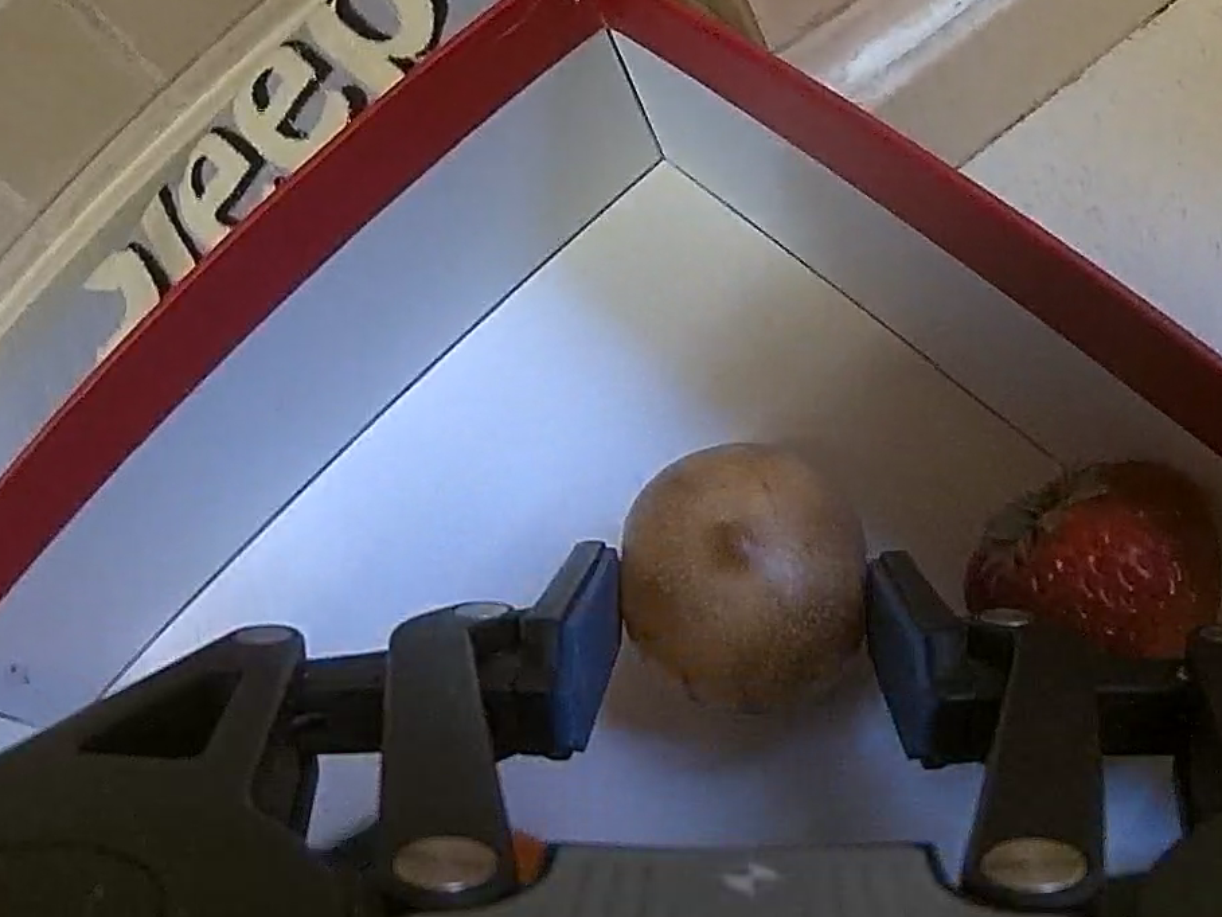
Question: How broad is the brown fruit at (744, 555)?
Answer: From the image, the width of the brown fruit at (744, 555) is estimated at 32 millimeters.

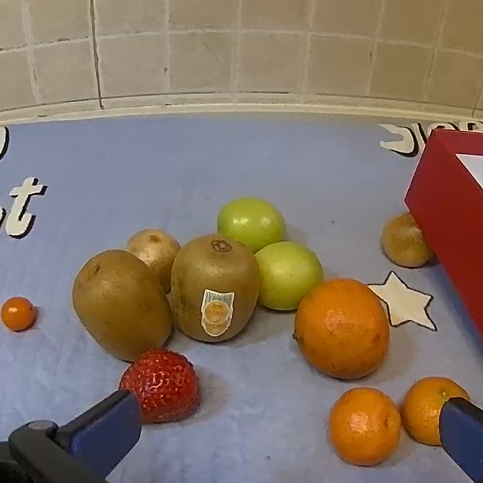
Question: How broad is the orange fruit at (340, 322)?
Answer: From the image, the width of the orange fruit at (340, 322) is estimated at 52 millimeters.

